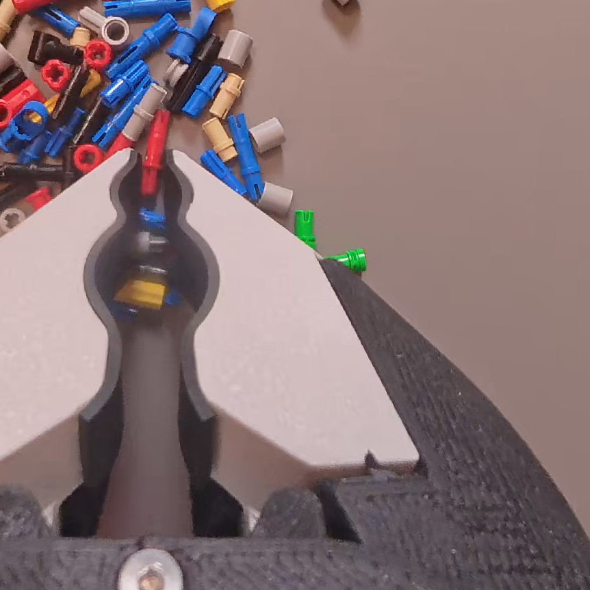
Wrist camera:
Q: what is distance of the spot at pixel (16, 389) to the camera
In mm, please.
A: 68 millimeters.
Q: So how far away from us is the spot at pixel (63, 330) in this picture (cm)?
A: 7.7 centimeters.
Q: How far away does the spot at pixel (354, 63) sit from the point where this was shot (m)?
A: 0.154 meters.
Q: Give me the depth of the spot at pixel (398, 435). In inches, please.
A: 3.0 inches.
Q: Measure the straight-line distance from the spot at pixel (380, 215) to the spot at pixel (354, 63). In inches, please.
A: 1.7 inches.
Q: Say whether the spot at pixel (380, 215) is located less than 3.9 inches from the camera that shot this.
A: No.
